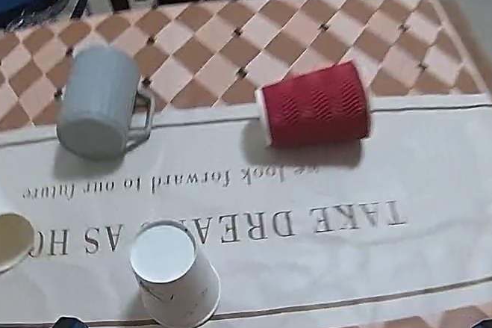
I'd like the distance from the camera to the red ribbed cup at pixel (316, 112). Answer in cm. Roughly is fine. around 45 centimetres
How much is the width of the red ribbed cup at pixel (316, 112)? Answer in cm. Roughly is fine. around 11 centimetres
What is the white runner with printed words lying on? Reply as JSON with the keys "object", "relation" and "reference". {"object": "white runner with printed words", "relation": "on", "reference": "surface with a brown and cream diamond pattern"}
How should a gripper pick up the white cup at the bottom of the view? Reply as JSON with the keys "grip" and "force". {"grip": "close around the sides of the cup", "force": "gentle, so the thin wall isn't crushed"}
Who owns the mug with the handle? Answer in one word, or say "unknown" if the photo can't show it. Unknown
